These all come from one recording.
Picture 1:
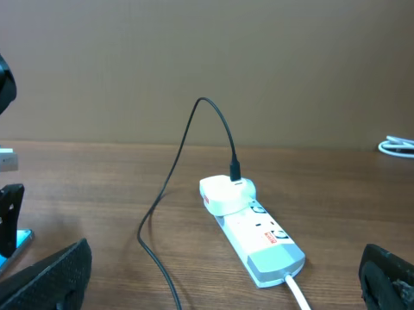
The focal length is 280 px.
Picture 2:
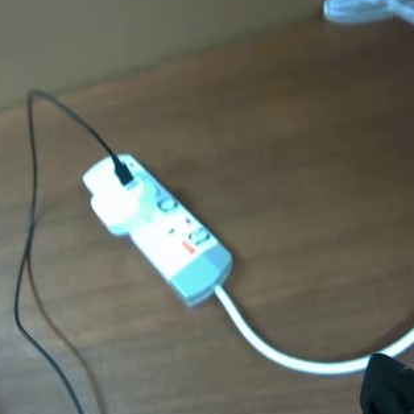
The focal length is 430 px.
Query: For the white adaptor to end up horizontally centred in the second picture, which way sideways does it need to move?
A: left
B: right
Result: B: right
